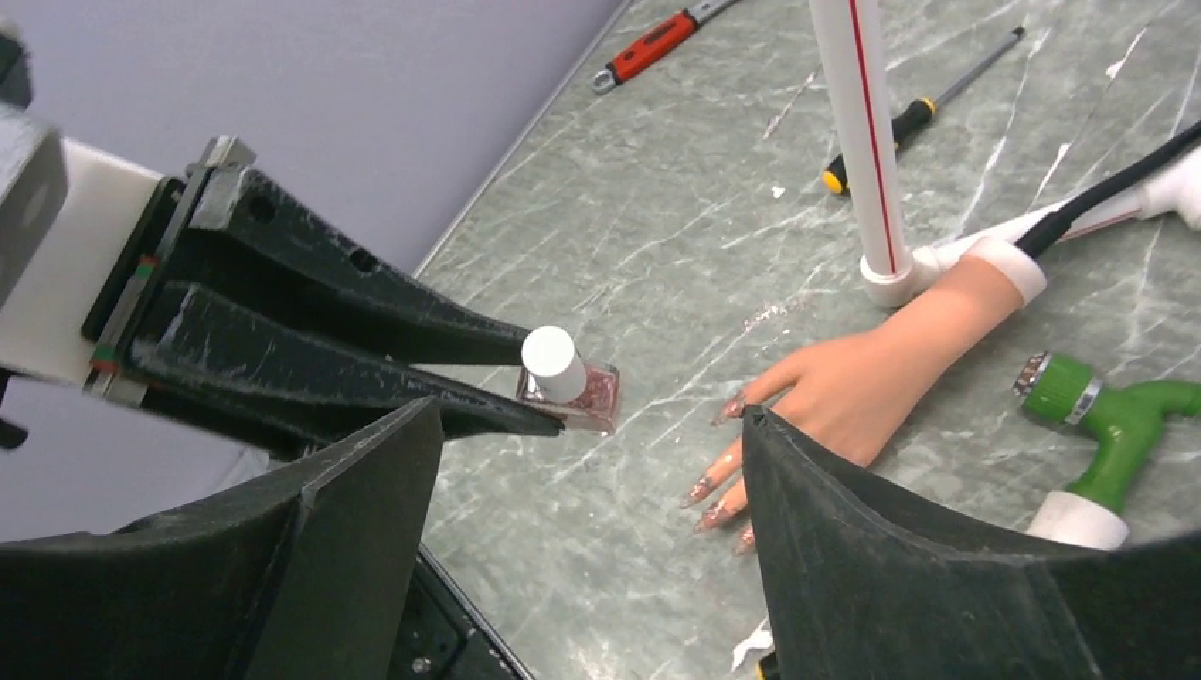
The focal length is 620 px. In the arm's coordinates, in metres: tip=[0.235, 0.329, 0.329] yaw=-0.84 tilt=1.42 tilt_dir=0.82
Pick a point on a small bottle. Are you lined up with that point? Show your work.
Small bottle: pixel (568, 388)
Where the gripper would land if lowered straight down: (829, 586)
Offset right in the picture ≈ -0.024 m
Offset up in the picture ≈ 0.024 m
Picture right, in the arm's axes = (cos(yaw), sin(yaw)) = (cos(-0.84), sin(-0.84)) = (0.667, -0.745)
Picture up, in the arm's axes = (-sin(yaw), cos(yaw)) = (0.745, 0.667)
Move = offset right × picture right + offset up × picture up = -0.024 × (0.667, -0.745) + 0.024 × (0.745, 0.667) = (0.002, 0.034) m
Target = tip + move = (0.235, 0.329) + (0.002, 0.034) = (0.237, 0.363) m
Length of the move = √(0.002² + 0.034²) = 0.034 m
Lined up (within 0.02 m)? 0.034 ≥ 0.02, so no
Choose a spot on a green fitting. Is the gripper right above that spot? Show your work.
Green fitting: pixel (1123, 414)
Where the gripper would land if lowered straight down: (829, 586)
Offset right in the picture ≈ 0.178 m
Offset up in the picture ≈ 0.077 m
Picture right, in the arm's axes = (cos(yaw), sin(yaw)) = (cos(-0.84), sin(-0.84)) = (0.667, -0.745)
Picture up, in the arm's axes = (-sin(yaw), cos(yaw)) = (0.745, 0.667)
Move = offset right × picture right + offset up × picture up = 0.178 × (0.667, -0.745) + 0.077 × (0.745, 0.667) = (0.176, -0.081) m
Target = tip + move = (0.235, 0.329) + (0.176, -0.081) = (0.411, 0.248) m
Length of the move = √(0.176² + (-0.081)²) = 0.194 m
Lined up (within 0.02 m)? 0.194 ≥ 0.02, so no
